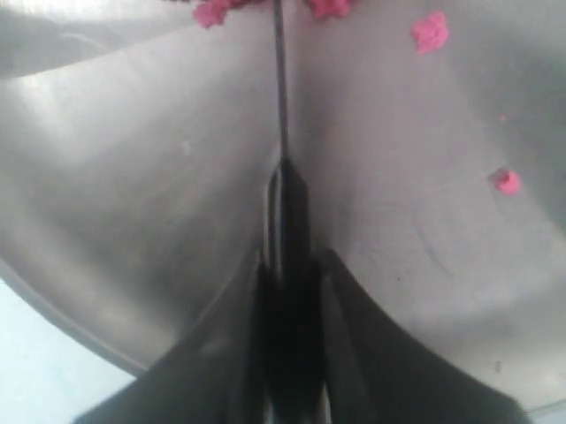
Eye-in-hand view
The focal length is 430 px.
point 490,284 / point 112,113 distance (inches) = 4.8
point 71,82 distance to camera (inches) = 4.7
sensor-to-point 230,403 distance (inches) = 2.5
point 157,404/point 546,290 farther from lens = point 546,290
